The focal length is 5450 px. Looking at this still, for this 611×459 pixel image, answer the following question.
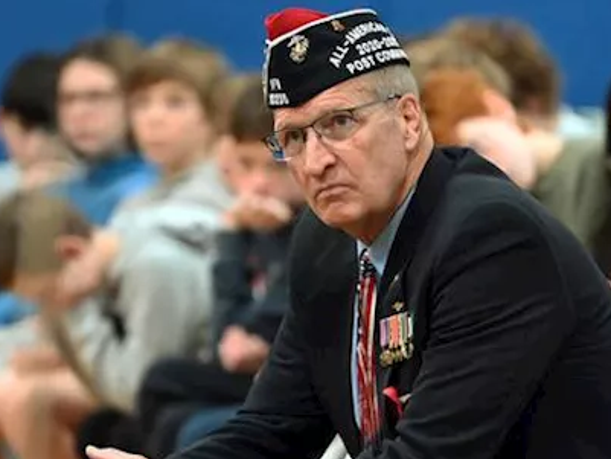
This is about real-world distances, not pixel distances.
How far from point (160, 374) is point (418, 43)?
167 cm

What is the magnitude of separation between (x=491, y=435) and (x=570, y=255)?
14.6 inches

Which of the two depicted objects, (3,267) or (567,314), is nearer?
(567,314)

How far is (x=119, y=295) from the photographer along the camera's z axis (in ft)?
48.5

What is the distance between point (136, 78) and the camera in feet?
53.4

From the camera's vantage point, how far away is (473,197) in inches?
312

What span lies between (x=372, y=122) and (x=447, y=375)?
560 millimetres

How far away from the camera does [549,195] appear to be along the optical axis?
41.9 feet

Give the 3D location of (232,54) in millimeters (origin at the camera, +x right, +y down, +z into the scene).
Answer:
(-273, -655, 20409)

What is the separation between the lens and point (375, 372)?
8.06 meters

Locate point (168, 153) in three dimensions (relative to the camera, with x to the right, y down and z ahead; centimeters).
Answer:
(-40, -22, 1595)

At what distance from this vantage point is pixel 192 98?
16059 millimetres

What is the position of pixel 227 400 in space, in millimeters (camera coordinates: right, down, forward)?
(-197, 432, 13805)

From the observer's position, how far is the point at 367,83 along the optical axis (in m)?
8.18

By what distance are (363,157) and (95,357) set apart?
669cm

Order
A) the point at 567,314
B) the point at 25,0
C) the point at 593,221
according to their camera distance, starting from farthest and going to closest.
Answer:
the point at 25,0 → the point at 593,221 → the point at 567,314

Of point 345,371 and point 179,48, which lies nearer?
point 345,371

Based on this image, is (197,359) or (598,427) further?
(197,359)

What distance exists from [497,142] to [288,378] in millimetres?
3541

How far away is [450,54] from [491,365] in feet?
15.0

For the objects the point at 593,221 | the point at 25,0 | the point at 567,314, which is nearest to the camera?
the point at 567,314

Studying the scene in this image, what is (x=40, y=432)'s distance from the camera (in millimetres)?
11628

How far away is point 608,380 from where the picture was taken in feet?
25.8
